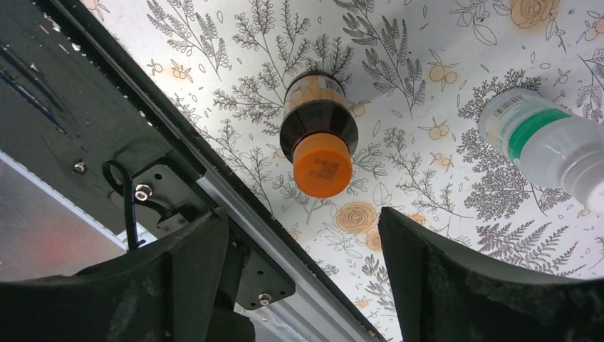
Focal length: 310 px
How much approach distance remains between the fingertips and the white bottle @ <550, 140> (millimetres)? around 45 millimetres
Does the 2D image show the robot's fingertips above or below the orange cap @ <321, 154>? below
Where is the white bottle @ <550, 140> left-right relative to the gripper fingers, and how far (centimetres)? 14.1 centimetres right
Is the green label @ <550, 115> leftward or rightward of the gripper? right
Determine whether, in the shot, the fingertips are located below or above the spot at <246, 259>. above
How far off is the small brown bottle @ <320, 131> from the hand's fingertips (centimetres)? around 4.0 centimetres
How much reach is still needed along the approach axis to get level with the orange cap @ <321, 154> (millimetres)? around 16 millimetres
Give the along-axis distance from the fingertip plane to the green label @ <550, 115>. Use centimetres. around 6.3 centimetres
